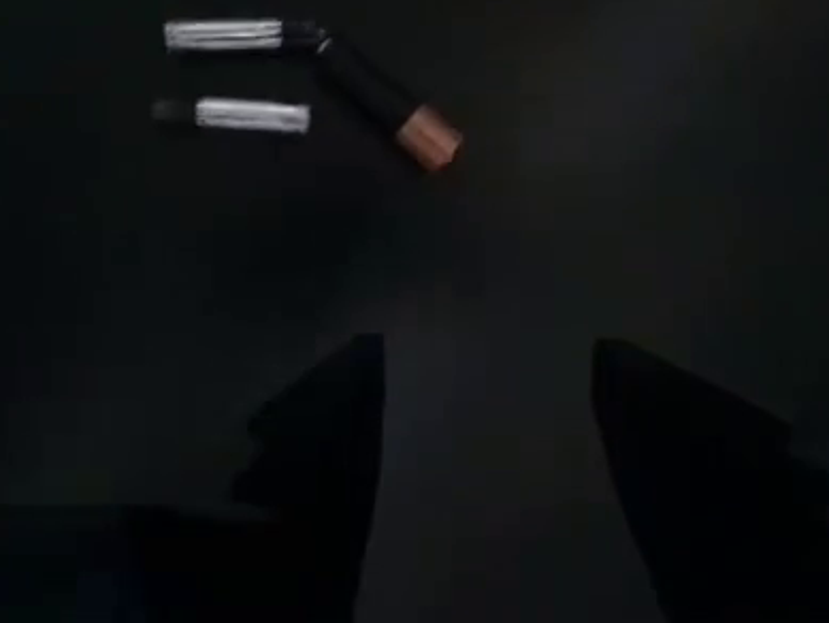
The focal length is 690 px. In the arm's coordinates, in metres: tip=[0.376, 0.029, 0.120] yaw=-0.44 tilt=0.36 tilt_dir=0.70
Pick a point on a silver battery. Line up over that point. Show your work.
Silver battery: at (220, 112)
Going straight down, the gripper lands at: (402, 298)
Offset right in the image ≈ -0.054 m
Offset up in the image ≈ 0.055 m
Image right, in the arm's axes = (cos(yaw), sin(yaw)) = (cos(-0.44), sin(-0.44)) = (0.905, -0.426)
Image up, in the arm's axes = (-sin(yaw), cos(yaw)) = (0.426, 0.905)
Move = offset right × image right + offset up × image up = -0.054 × (0.905, -0.426) + 0.055 × (0.426, 0.905) = (-0.025, 0.073) m
Target = tip + move = (0.376, 0.029) + (-0.025, 0.073) = (0.351, 0.102) m
Distance to move = √((-0.025)² + 0.073²) = 0.077 m
Lined up before moving (within 0.02 m)? 0.077 ≥ 0.02, so no
